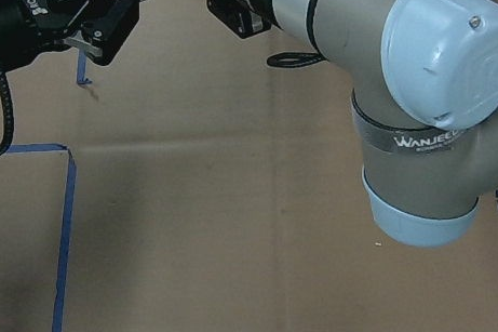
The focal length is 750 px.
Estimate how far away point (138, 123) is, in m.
0.902
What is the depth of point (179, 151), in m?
0.881
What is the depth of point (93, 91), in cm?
92.4
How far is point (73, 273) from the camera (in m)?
0.832
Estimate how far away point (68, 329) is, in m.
0.805
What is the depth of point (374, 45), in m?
0.420
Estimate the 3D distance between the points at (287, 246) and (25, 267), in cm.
29.2
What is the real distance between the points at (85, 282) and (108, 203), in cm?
9.3
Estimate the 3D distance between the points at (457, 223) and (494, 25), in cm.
15.7
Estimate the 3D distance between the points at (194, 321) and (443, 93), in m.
0.483
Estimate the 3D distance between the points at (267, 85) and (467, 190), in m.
0.450
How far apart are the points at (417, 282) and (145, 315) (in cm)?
29.2
